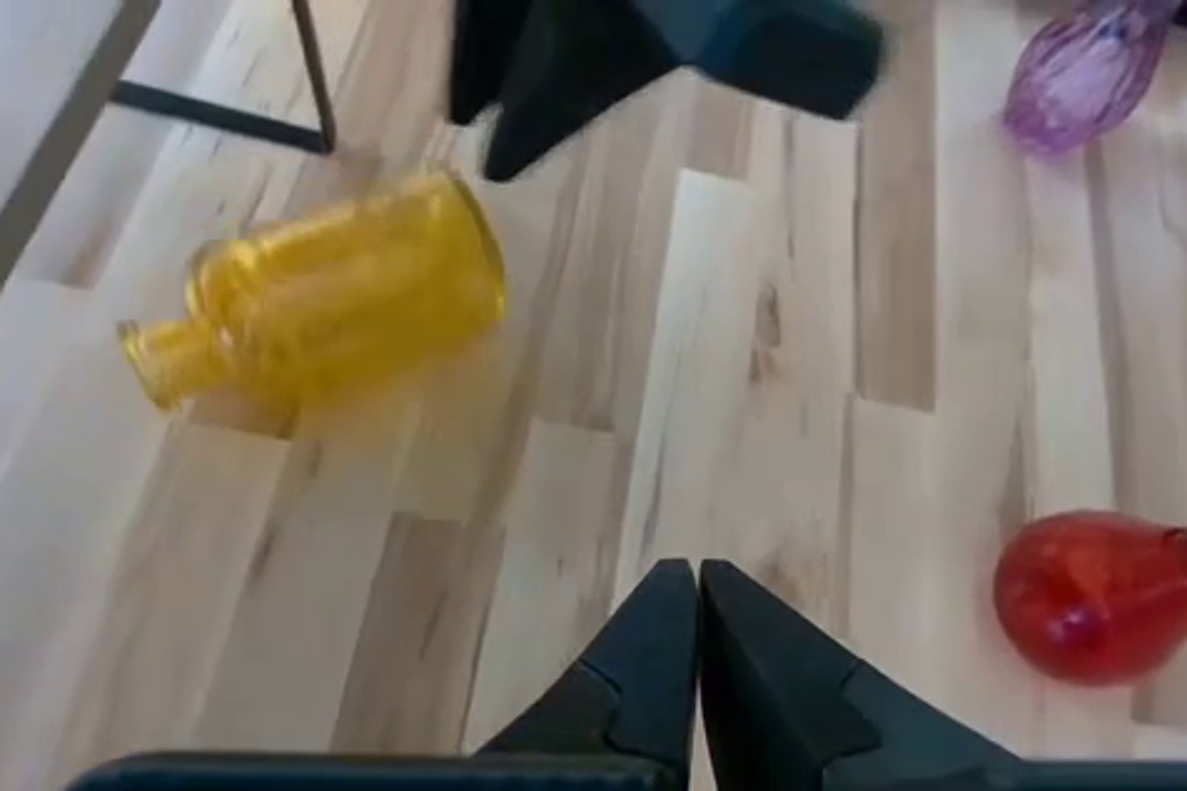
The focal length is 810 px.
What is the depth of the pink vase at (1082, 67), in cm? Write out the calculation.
Physical size ≈ 6.0 cm
Edges: (1029, 47), (1145, 91)
Apparent size = √((1145 - 1029)² + (91 - 47)²) = 124 px
Distance from the camera = focal length · physical size / apparent size = 810 · 6.0 / 124 = 39.2 cm
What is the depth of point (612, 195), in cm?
37.7
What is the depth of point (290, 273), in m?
0.273
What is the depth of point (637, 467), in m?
0.331
